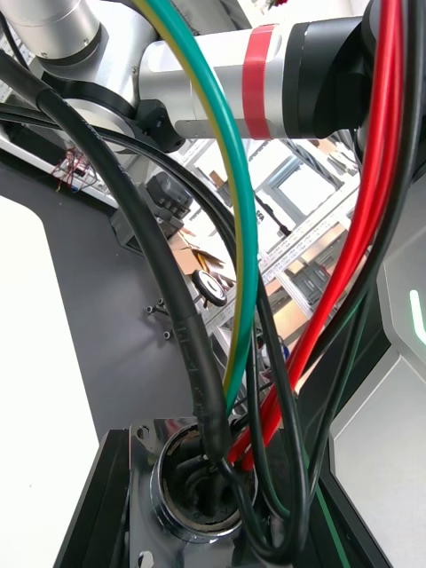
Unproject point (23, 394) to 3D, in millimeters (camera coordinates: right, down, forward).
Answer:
(-270, 162, 500)

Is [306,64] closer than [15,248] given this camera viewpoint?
Yes

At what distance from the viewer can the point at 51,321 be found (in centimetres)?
64.6

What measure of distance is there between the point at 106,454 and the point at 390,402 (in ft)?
0.527

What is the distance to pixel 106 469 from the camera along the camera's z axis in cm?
8.7

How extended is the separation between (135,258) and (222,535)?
289.2 cm

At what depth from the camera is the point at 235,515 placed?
88mm

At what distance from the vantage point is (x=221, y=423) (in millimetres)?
84

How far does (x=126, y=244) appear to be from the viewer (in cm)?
285.1

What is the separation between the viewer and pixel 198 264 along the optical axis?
3137mm

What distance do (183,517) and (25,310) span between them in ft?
2.046

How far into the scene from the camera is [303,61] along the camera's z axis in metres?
0.270

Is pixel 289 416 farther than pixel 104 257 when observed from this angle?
No

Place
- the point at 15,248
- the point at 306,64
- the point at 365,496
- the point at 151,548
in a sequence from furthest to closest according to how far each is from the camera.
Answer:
the point at 15,248
the point at 306,64
the point at 365,496
the point at 151,548

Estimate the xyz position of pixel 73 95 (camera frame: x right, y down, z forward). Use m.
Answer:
(-0.124, -0.171, 0.314)

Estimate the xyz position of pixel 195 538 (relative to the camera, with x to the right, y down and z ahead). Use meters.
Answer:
(-0.003, 0.062, 0.083)

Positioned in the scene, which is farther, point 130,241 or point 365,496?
point 130,241

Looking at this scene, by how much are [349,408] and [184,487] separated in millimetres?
150

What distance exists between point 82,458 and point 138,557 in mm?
499

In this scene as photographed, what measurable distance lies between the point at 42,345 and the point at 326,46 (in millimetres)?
574

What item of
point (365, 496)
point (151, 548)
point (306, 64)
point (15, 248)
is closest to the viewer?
point (151, 548)

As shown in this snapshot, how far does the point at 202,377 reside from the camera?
0.084m

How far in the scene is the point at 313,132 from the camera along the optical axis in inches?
11.70
